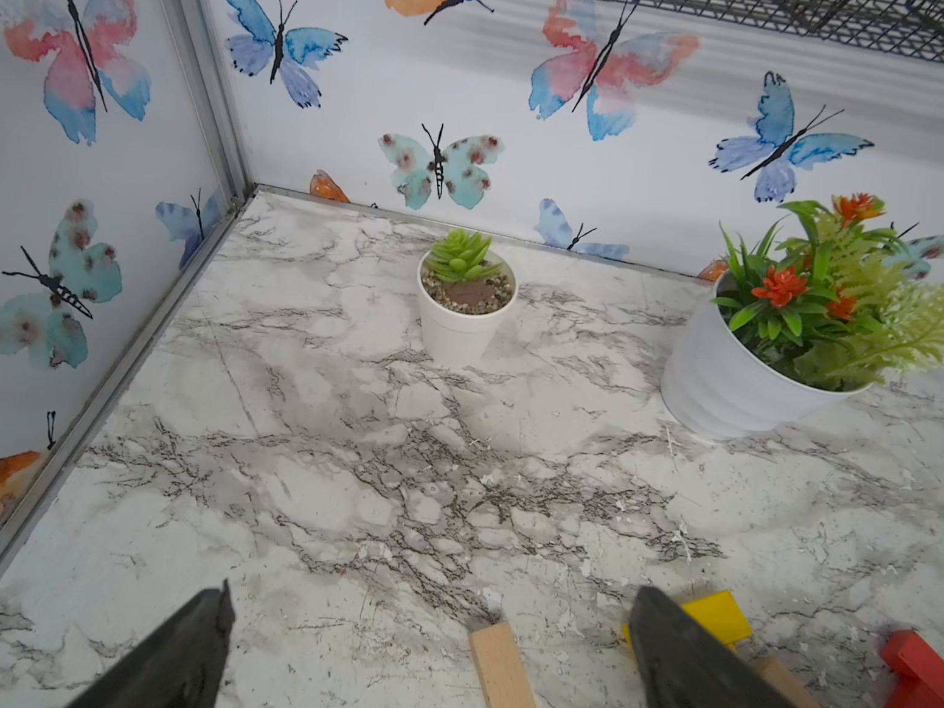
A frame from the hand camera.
With depth held fixed, what translation aligns the gripper with the yellow block @ (718, 614)? Use a full sentence. Lining the jaws up with the yellow block @ (718, 614) requires a translation of 223 millimeters to the right and 203 millimeters down.
What distance is the red block @ (904, 657) from the robot's fingertips? Use a full sentence. The distance from the fingertips to the red block @ (904, 657) is 443 millimeters.
How deep is the yellow block @ (718, 614) relative to the fingertips, in the gripper's pointing direction? Use a full sentence. Along where the gripper points, the separation between its tips and the yellow block @ (718, 614) is 135 millimeters.
